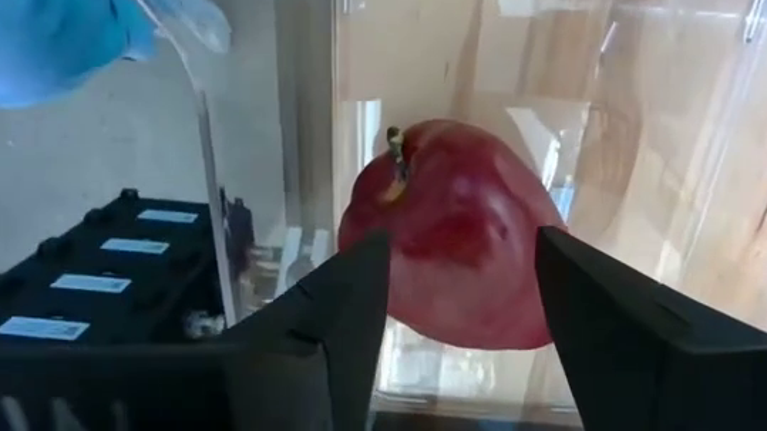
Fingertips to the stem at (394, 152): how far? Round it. About 5 centimeters.
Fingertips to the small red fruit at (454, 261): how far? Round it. About 2 centimeters.
